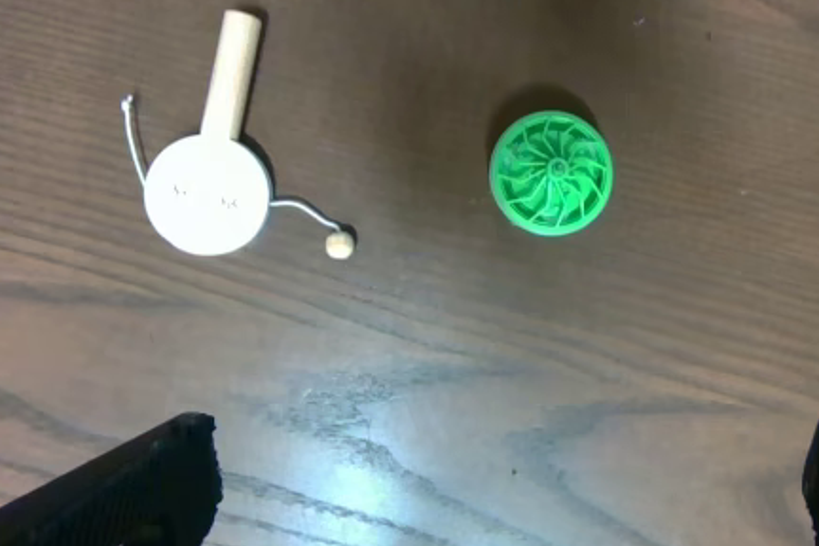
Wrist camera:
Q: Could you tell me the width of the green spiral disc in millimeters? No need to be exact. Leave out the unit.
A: 50
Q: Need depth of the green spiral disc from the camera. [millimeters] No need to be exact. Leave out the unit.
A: 251
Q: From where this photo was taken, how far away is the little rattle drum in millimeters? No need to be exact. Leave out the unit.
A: 257
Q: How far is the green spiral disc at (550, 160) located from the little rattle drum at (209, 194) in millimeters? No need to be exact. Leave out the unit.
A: 143
